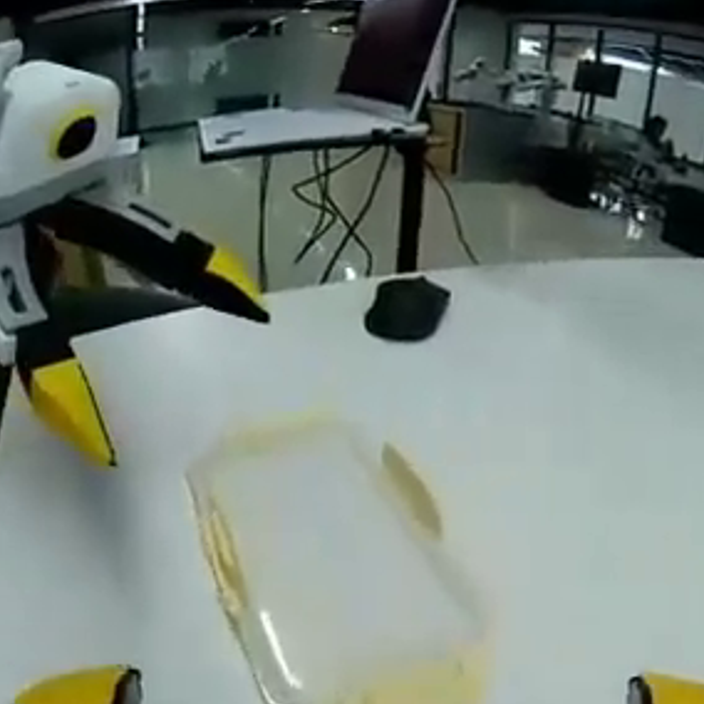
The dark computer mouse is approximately 5.9 cm in width.
